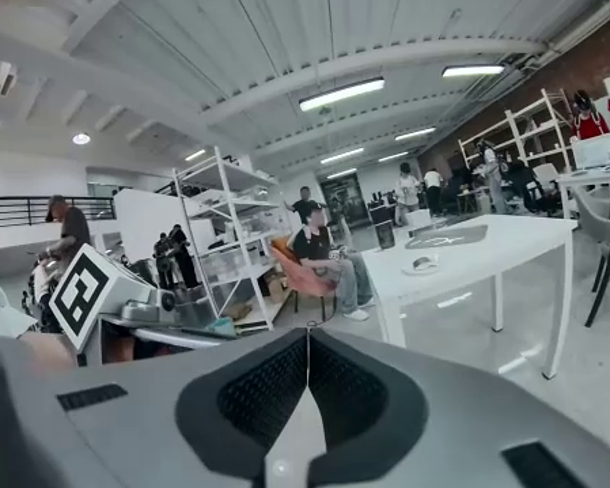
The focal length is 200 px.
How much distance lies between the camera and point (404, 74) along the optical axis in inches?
99.60

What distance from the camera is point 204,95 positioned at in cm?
211.3

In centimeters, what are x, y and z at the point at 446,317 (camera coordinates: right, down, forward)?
(110.5, 59.8, 139.1)

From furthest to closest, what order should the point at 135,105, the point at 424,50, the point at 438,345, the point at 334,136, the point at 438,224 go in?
1. the point at 334,136
2. the point at 438,224
3. the point at 424,50
4. the point at 135,105
5. the point at 438,345

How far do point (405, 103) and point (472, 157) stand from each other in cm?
235.9

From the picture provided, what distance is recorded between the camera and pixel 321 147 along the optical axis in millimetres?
4855

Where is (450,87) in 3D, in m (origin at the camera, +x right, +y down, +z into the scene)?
(3.076, -3.256, 3.049)

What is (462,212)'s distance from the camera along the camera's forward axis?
12.881ft

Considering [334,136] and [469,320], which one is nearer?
[469,320]

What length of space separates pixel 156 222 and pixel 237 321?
5.801m

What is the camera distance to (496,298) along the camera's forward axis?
3.168 feet

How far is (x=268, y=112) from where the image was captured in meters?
2.983

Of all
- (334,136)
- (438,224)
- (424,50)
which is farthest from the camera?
(334,136)

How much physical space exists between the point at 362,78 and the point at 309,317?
136.02 inches

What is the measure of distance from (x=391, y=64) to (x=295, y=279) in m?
3.146

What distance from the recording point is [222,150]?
3267mm

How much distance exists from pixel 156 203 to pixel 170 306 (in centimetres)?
758.5

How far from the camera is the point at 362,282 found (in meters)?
2.058

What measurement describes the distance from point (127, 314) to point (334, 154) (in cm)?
549.5

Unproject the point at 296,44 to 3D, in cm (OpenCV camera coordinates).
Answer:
(-10.6, -216.0, 165.1)

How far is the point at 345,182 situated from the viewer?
5.455 meters

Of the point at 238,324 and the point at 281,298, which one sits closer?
the point at 238,324

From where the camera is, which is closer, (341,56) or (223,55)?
(223,55)
